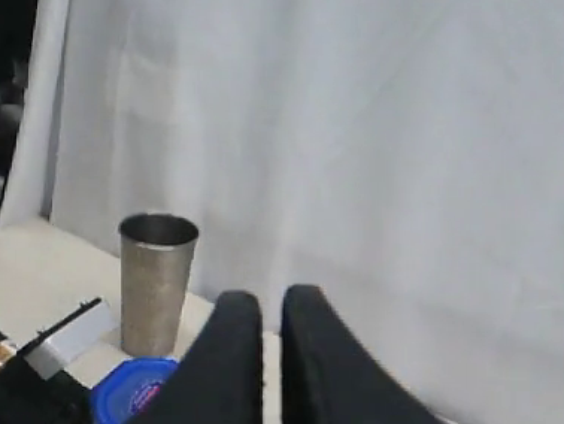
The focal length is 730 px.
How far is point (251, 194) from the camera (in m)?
0.917
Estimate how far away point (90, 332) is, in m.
0.516
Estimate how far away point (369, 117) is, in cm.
79.5
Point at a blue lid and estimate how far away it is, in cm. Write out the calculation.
Position in the image: (132, 385)
Edges: (94, 419), (162, 359)
Size in pixels = √((162 − 94)² + (419 − 359)²) = 91 px
Real size ≈ 6.5 cm
Depth = focal length × real size ÷ size in pixels = 730 × 6.5 ÷ 91 = 52.1 cm
